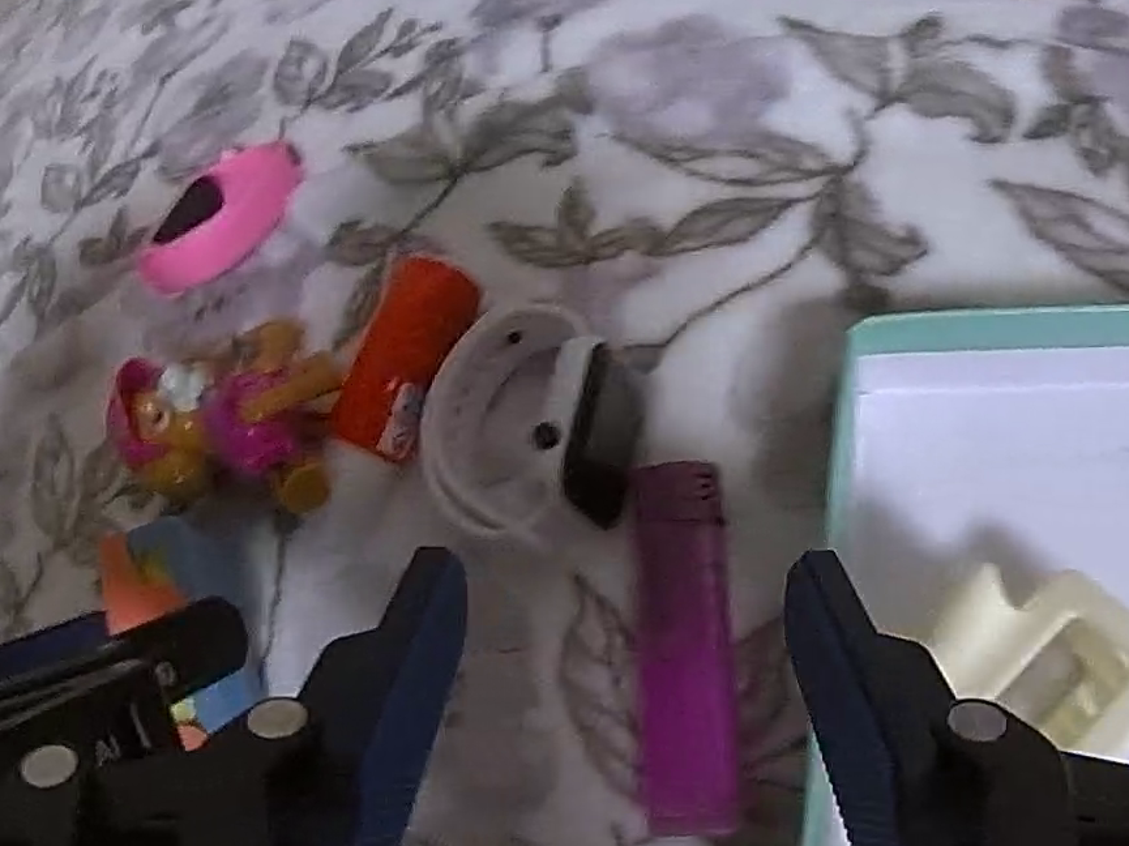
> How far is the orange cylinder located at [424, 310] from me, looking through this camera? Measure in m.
Roughly 0.192 m.
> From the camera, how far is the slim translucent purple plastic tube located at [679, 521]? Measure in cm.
The slim translucent purple plastic tube located at [679, 521] sits about 16.5 cm away.
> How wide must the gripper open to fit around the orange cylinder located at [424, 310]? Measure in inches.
About 0.8 in, judging by the image.
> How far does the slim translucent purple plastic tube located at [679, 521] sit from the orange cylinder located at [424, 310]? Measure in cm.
I'd say 8.0 cm.
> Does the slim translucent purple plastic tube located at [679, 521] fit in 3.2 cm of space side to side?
yes
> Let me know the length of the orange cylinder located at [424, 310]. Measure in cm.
My estimate is 5.0 cm.
